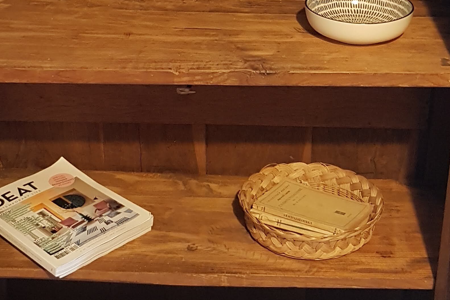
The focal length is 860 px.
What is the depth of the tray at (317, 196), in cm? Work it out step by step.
Edges: (239, 205), (383, 205)
Actual span ≈ 26.1 cm
Span in pixels = 383 - 239 = 144 px
Depth = focal length * actual span / span in pixels = 860 * 26.1 / 144 = 155.9 cm
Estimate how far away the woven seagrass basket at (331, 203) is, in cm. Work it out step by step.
Edges: (239, 204), (383, 204)
Actual span ≈ 26.1 cm
Span in pixels = 383 - 239 = 144 px
Depth = focal length * actual span / span in pixels = 860 * 26.1 / 144 = 155.9 cm
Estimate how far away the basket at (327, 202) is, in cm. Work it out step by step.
Edges: (239, 204), (383, 204)
Actual span ≈ 26.1 cm
Span in pixels = 383 - 239 = 144 px
Depth = focal length * actual span / span in pixels = 860 * 26.1 / 144 = 155.9 cm
